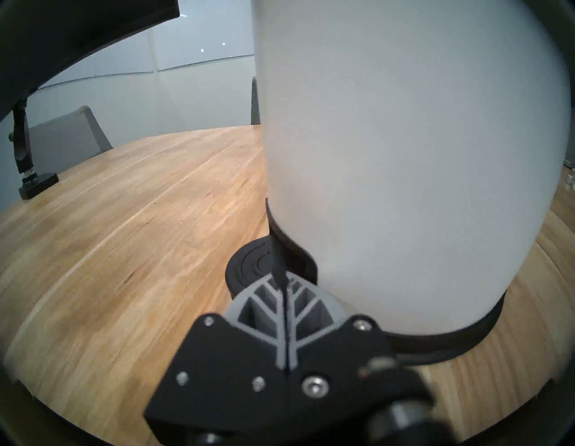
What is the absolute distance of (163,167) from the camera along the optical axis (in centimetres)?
40.3

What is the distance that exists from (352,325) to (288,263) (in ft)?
0.177

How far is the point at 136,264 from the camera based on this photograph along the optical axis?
0.169m

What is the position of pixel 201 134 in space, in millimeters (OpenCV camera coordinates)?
(-282, -287, 716)

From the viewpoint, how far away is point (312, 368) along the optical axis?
0.055 m

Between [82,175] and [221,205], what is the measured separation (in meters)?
0.445

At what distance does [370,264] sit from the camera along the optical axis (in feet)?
0.279

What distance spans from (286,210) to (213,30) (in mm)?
2877

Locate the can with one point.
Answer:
(404,155)

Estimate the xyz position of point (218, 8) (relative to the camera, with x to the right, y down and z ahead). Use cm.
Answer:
(-70.0, -222.1, 191.1)

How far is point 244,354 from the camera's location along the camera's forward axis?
60 mm

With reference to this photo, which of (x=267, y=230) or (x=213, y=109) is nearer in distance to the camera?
(x=267, y=230)

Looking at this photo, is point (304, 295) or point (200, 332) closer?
point (200, 332)

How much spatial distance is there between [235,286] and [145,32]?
10.131 feet

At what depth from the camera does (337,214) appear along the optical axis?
8.5 cm

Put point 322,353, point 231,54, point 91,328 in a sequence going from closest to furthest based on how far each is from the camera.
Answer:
point 322,353, point 91,328, point 231,54

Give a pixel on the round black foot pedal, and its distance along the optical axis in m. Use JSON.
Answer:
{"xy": [249, 265], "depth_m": 0.144}

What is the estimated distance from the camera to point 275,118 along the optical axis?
0.305ft

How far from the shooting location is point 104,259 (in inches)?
6.93
